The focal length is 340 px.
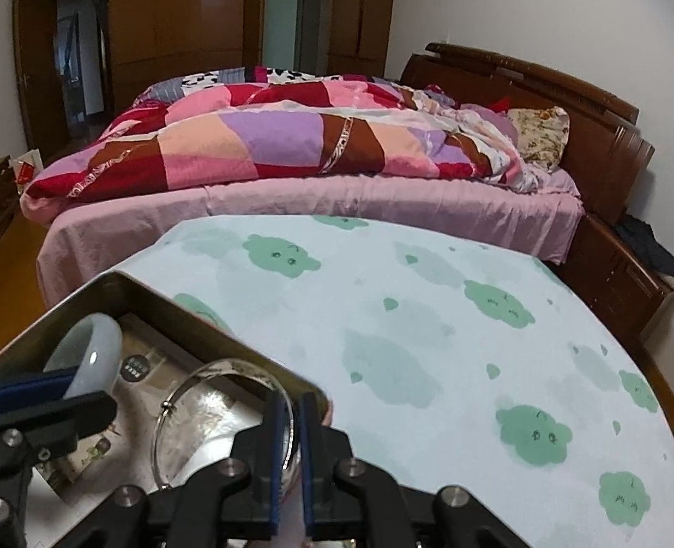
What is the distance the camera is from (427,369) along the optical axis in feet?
0.68

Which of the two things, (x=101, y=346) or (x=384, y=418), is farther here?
(x=384, y=418)

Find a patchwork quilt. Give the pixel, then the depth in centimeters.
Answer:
(297,148), 77.1 centimeters

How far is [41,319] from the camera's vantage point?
11.7 cm

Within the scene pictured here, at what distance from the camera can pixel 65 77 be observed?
2.44 m

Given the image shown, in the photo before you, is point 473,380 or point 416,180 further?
point 416,180

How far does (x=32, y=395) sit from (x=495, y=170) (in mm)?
1270

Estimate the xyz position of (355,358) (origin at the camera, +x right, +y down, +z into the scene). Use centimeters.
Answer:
(1.2, 5.2, 20.4)

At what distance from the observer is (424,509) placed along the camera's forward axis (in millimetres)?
64

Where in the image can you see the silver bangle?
(167, 426)

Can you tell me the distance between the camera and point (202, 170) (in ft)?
2.25

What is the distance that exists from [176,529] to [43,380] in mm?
87

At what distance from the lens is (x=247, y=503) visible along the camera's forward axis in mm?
62

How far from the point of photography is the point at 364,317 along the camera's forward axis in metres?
0.23

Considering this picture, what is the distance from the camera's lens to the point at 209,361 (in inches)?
6.52

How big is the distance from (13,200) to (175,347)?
89.43 inches

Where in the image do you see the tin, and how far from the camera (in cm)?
[144,289], 16.1 cm

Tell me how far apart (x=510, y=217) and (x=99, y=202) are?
1198 mm

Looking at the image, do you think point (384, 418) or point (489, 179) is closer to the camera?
point (384, 418)

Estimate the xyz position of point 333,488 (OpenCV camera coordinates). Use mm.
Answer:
(1, 52, 70)
